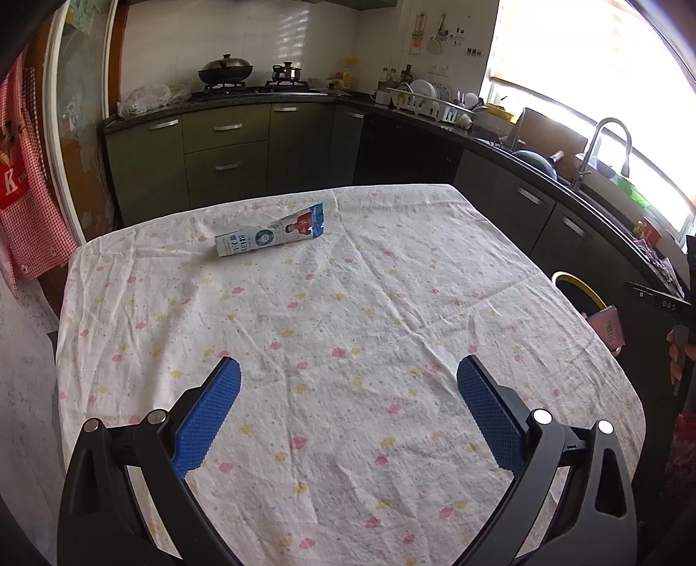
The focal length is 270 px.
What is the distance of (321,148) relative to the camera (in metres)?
1.46

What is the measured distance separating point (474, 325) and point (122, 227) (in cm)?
155.1

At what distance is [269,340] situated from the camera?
0.20m

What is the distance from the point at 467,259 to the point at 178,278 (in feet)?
1.11

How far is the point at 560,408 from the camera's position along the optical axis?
0.17 meters

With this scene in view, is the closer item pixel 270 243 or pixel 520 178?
pixel 270 243

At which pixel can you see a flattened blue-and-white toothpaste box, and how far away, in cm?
(270, 233), 26.0 cm

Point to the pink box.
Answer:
[606, 329]

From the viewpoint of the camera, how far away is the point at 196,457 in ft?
0.21

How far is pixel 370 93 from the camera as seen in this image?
1.56m

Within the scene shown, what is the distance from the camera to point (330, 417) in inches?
6.35

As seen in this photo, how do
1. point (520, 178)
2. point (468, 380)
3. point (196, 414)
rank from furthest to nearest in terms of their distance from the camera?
point (520, 178) > point (468, 380) > point (196, 414)

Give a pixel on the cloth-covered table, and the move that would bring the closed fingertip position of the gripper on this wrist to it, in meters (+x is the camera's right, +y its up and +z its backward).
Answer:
[331, 314], offset (-0.012, 0.012, -0.096)

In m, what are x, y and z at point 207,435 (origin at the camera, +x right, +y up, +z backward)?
(-0.047, -0.051, -0.073)

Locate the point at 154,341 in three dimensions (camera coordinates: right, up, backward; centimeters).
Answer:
(-15.5, -4.3, -17.3)

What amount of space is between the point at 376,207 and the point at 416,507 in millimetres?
349

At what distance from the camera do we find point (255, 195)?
1.43 meters

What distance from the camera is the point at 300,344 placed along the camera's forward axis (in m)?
0.20

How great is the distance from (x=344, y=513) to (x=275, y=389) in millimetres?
95

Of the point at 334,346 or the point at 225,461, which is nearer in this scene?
the point at 225,461

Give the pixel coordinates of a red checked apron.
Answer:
[26, 209]
